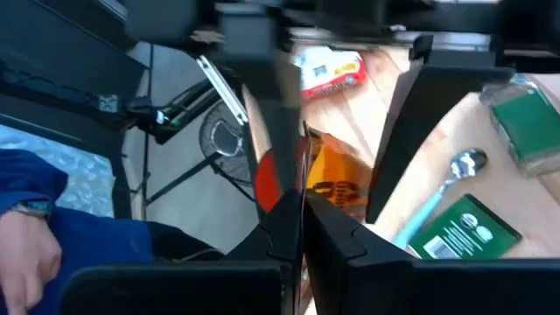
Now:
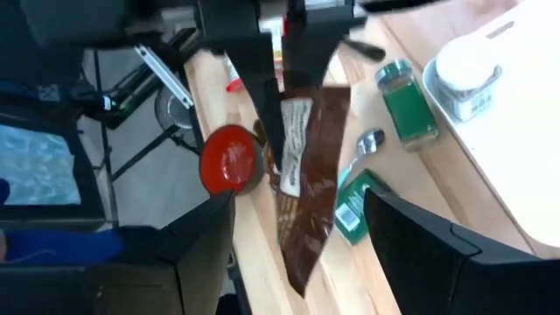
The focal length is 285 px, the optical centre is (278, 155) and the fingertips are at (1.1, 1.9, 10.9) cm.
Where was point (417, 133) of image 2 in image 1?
[550, 149]
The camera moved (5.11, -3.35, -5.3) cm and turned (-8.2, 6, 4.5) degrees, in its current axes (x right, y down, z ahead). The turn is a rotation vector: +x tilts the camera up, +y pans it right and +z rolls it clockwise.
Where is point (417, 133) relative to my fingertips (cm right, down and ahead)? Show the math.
Match in image 1: (550, 149)
Lens distortion: small
Corrected for the turn = (550, 149) rotated by (8.2, -6, -4.5) degrees = (499, 91)
Disparity in x = 499 - 417 = 82 px
Pixels from centre = 499 - 278 = 221 px
Depth = (focal length * move right - pixels from centre * move ahead) / disparity = (285 * 5.11 - 221 * (-5.3)) / 82 = (1456.35 - (-1171.3)) / 82 = 2627.65 / 82 = 32.0 cm
Right of the camera = (x - centre x) * depth / focal length = (417 - 278) * 32.0 / 285 = 15.6 cm
Down from the camera = (y - centre y) * depth / focal length = (133 - 155) * 32.0 / 285 = -2.5 cm
Offset = (right, down, depth) - fingertips = (15.6, -2.5, 32.0) - (1.1, 1.9, 10.9) = (14.5, -4.4, 21.1) cm
Would closing now pinch that exact spot? no
